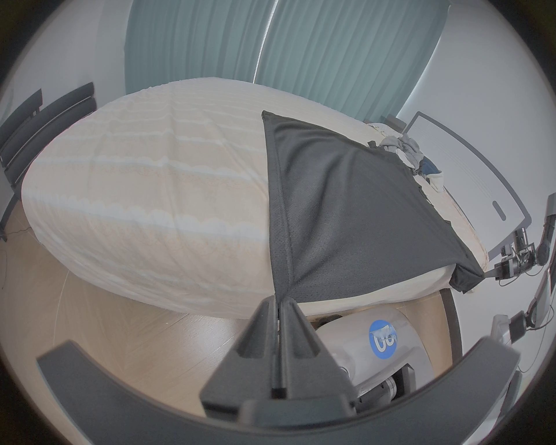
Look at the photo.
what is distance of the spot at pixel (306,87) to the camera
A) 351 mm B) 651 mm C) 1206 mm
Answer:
C
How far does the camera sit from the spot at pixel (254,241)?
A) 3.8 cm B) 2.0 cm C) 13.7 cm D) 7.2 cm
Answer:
C
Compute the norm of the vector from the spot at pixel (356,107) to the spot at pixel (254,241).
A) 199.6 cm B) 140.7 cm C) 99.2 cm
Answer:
A
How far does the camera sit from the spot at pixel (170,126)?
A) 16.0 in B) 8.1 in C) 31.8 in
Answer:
B
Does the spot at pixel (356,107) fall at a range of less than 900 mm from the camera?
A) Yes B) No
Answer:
B
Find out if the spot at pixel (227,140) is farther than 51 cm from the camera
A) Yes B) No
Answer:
B
